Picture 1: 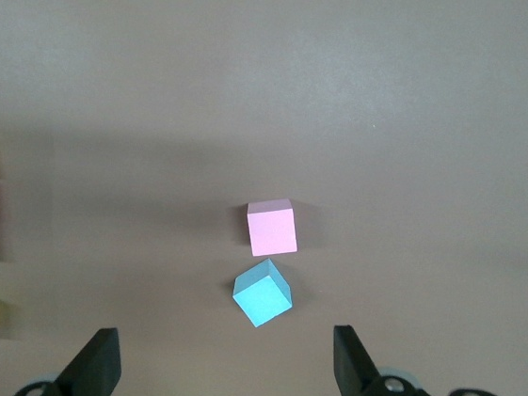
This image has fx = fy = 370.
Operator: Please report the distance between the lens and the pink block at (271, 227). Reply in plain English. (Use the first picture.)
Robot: Maybe 18.7 in.
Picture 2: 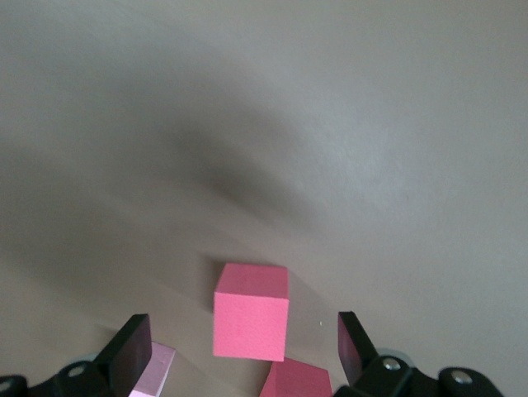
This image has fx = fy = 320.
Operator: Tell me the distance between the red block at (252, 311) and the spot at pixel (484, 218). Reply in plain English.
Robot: approx 9.0 in
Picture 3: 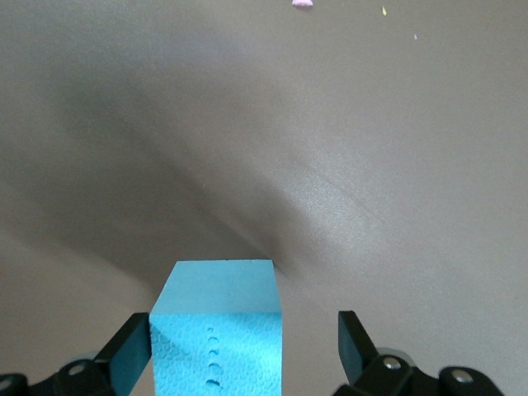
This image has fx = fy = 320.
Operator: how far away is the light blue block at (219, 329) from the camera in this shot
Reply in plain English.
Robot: I'd say 5.3 in.
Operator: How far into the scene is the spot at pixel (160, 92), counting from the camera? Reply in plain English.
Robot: About 6.9 in.
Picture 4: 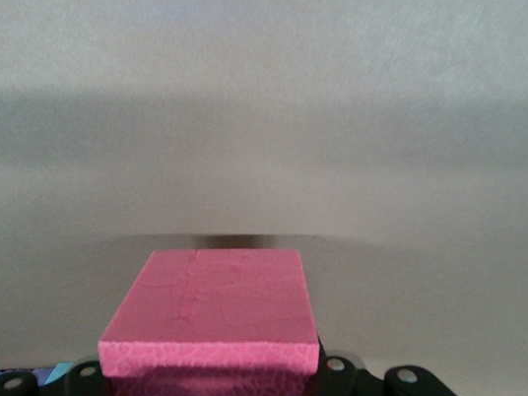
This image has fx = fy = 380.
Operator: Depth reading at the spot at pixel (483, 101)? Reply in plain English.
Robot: It's 6.7 in away.
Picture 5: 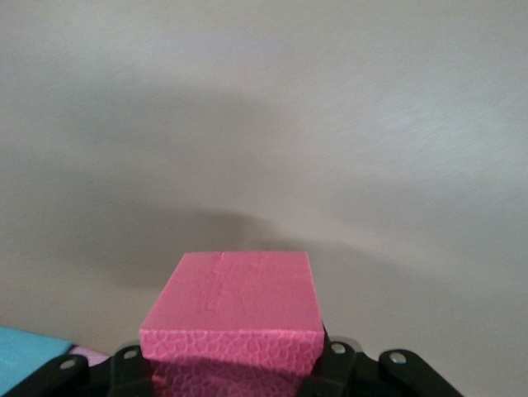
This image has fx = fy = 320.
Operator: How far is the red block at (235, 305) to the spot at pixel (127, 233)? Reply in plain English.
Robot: roughly 5.5 in
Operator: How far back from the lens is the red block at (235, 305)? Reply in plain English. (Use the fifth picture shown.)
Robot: It's about 4.4 in away.
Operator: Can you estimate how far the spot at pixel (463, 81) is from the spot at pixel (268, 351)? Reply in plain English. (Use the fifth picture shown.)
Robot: Just about 7.4 in.
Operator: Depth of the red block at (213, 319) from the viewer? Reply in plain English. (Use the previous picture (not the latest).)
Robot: 4.4 in from the camera.
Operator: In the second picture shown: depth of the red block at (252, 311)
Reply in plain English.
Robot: Maybe 10.2 in.
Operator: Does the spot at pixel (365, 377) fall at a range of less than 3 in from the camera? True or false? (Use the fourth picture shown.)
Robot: False
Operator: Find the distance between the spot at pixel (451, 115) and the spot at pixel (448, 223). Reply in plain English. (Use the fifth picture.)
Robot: Roughly 2.7 in.
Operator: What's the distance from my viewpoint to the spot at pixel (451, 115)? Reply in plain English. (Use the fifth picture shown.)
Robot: About 7.6 in from the camera.
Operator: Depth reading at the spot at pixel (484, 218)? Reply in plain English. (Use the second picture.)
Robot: 11.5 in or so.
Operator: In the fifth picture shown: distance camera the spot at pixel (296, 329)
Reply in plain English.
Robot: Roughly 4.0 in from the viewpoint.
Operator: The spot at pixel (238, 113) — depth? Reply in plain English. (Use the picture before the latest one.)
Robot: Maybe 6.6 in.
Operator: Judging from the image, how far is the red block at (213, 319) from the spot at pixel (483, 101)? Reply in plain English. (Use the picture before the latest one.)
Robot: Approximately 5.8 in.
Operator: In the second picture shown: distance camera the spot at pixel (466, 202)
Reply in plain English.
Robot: Looks like 11.4 in.
